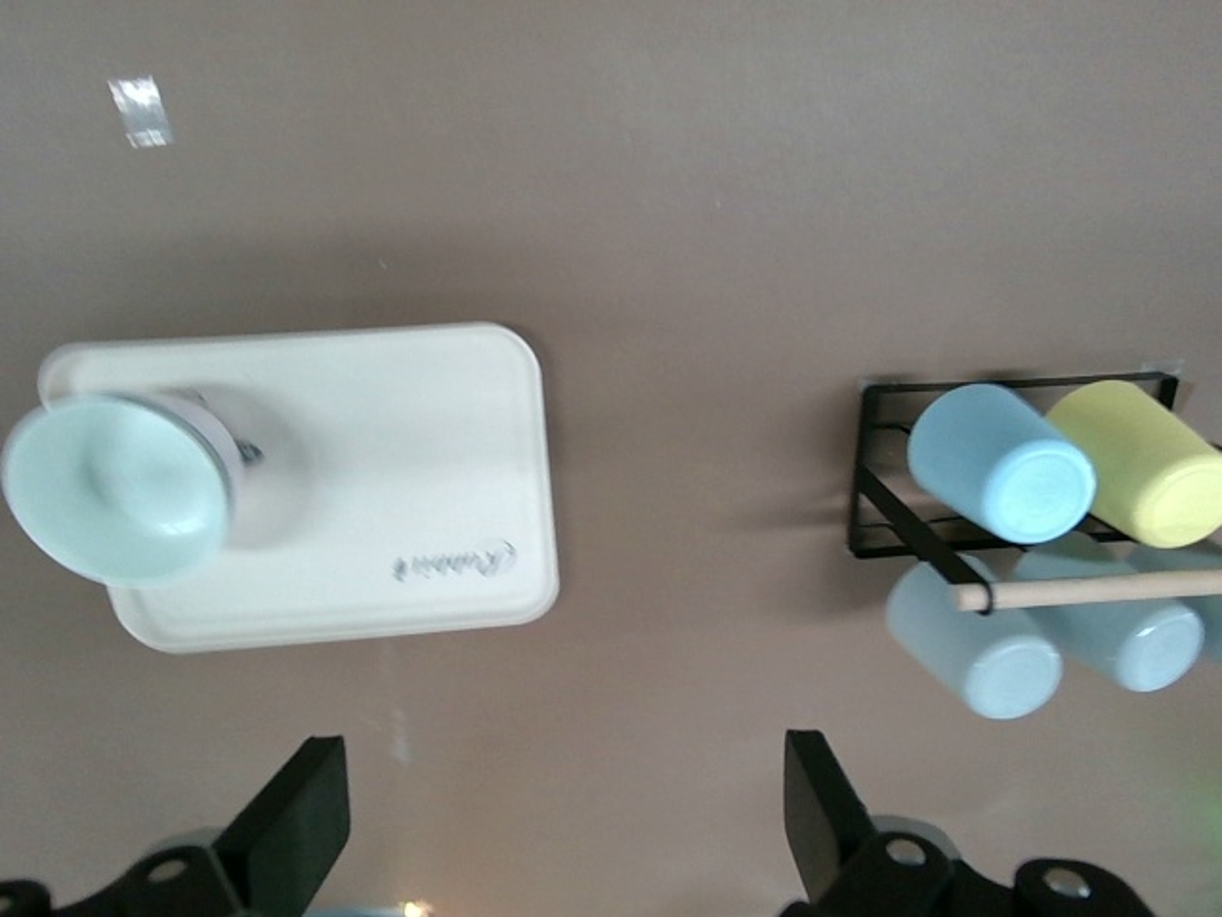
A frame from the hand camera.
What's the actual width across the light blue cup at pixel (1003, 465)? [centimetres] about 6.6 cm
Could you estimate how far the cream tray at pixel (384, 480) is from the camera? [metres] about 0.503 m
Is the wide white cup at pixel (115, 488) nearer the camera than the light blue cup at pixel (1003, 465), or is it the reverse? the light blue cup
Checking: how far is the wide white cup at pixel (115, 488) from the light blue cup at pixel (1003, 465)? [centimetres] about 52.5 cm
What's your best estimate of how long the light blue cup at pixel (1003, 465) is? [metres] about 0.100 m
